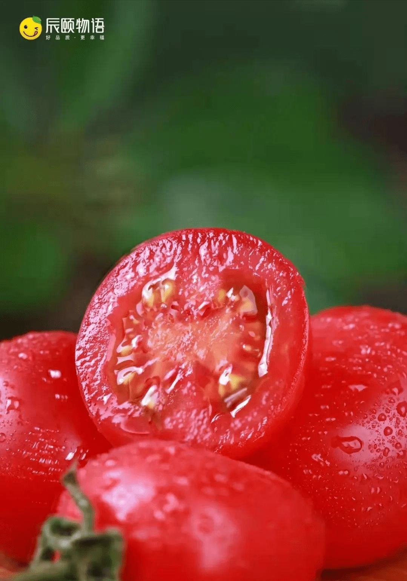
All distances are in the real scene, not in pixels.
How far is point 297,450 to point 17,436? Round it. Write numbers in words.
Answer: three centimetres
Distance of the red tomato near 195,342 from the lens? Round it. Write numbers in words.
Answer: twelve centimetres
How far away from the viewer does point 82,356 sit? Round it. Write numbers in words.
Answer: twelve centimetres
